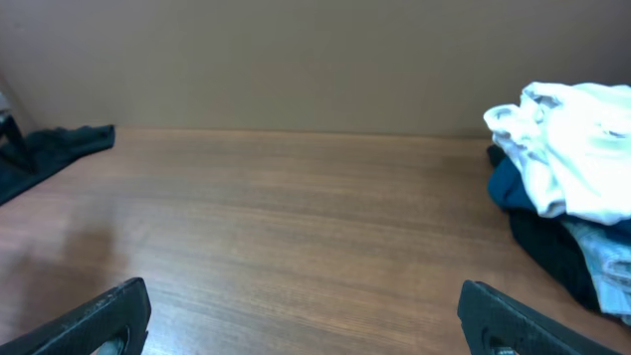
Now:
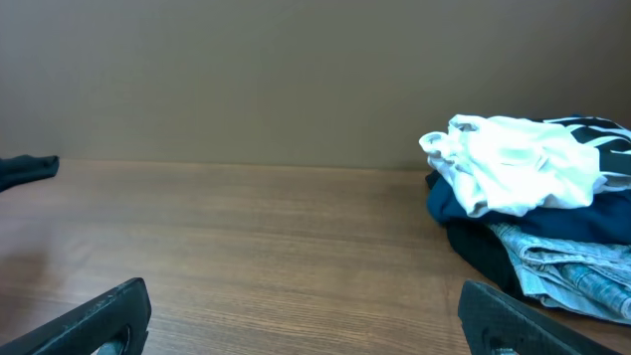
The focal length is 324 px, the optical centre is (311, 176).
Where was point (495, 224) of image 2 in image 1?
[571, 222]
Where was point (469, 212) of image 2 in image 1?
[541, 211]
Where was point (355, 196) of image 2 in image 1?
[406, 171]
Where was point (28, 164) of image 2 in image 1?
[88, 135]
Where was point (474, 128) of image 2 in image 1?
[555, 103]
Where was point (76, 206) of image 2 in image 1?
[133, 181]
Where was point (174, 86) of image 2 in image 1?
[213, 53]
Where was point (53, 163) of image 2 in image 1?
[110, 133]
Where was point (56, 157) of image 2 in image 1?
[112, 126]
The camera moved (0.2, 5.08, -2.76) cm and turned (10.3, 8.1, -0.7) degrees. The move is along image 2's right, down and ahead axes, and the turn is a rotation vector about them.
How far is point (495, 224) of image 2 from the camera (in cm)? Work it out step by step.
Match in image 1: (571, 222)
Lens distortion: small
Corrected for the turn = (571, 222) rotated by (-10.3, -8.1, 0.7) degrees = (511, 279)
Parallax in y = 279 − 224 = 55 px
Pixels from centre = 279 − 176 = 103 px
Depth = (focal length × move down − pixels from centre × move ahead) ÷ parallax = (324 × 5.08 − 103 × (-2.76)) ÷ 55 = (1645.92 − (-284.28)) ÷ 55 = 1930.2 ÷ 55 = 35.1 cm
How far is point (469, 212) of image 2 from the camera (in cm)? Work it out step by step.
Match in image 1: (541, 211)
Lens distortion: small
Corrected for the turn = (541, 211) rotated by (-10.3, -8.1, 0.7) degrees = (484, 269)
Parallax in y = 269 − 212 = 57 px
Pixels from centre = 269 − 176 = 93 px
Depth = (focal length × move down − pixels from centre × move ahead) ÷ parallax = (324 × 5.08 − 93 × (-2.76)) ÷ 57 = (1645.92 − (-256.68)) ÷ 57 = 1902.6 ÷ 57 = 33.4 cm
